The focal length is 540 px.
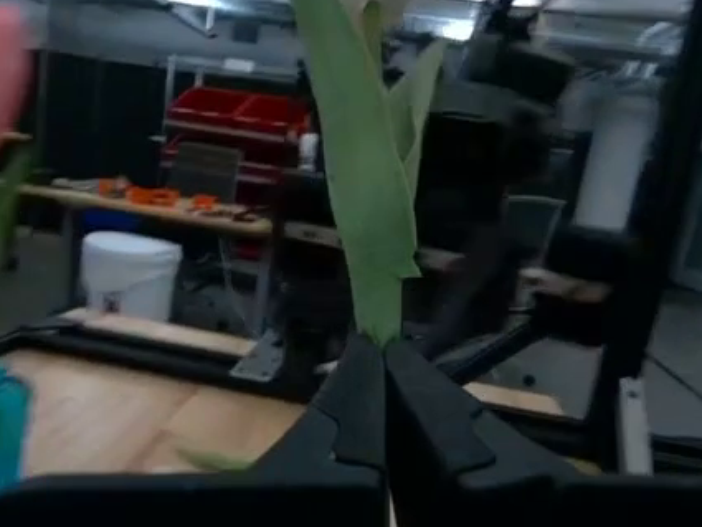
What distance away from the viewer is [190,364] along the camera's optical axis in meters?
0.676

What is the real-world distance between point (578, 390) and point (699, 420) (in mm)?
695

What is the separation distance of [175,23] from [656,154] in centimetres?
495.6

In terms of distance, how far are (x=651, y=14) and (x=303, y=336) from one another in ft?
15.622

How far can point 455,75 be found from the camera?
31.0cm

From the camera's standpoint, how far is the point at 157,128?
4.105 metres

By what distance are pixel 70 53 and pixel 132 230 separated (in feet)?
7.503

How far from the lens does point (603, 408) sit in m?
0.613

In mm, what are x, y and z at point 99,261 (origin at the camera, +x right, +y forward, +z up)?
(-1175, 2468, 8)

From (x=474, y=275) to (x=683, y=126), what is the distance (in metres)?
0.433

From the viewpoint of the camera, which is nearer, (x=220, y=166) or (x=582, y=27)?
(x=220, y=166)

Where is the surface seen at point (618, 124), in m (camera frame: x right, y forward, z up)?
(2.358, 4.768, 1.223)

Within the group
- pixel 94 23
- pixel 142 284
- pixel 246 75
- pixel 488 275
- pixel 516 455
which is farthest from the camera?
pixel 94 23

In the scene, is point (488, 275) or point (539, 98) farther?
point (539, 98)

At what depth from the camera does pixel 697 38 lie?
538 millimetres

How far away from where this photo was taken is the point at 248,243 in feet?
10.481

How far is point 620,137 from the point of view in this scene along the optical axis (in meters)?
4.786

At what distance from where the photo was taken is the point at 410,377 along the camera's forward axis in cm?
8.7

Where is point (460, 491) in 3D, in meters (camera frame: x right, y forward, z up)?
(0.013, 0.061, -0.026)

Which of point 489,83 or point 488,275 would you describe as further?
point 489,83

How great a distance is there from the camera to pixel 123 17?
4.605 metres

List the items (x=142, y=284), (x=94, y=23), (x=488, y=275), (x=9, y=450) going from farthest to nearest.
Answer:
(x=94, y=23)
(x=142, y=284)
(x=9, y=450)
(x=488, y=275)

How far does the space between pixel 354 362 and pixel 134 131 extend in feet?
14.643
